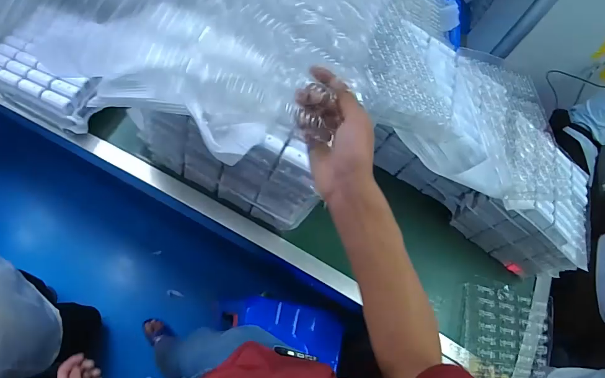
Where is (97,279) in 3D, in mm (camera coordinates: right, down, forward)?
(-782, 344, 1281)

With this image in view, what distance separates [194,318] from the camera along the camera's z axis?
4.504 feet

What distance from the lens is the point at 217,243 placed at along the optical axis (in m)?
1.470

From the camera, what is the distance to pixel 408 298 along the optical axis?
38.1 centimetres

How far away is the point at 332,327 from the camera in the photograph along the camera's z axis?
3.032 feet

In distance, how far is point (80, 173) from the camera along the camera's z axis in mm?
1297

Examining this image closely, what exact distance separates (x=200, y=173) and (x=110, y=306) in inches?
34.20

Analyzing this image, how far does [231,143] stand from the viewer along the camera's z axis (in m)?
0.550

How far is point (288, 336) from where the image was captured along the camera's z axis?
888 mm

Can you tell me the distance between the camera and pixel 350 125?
39.0cm

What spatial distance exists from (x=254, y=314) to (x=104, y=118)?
59.2 cm

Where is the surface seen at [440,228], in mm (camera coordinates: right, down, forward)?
(377, 93, 973)

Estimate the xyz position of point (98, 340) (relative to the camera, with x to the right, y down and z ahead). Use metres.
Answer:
(-0.728, 0.551, 1.163)

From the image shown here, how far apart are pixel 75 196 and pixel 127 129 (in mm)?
709

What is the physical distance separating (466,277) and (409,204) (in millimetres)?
246

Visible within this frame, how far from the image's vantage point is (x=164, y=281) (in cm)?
138.8
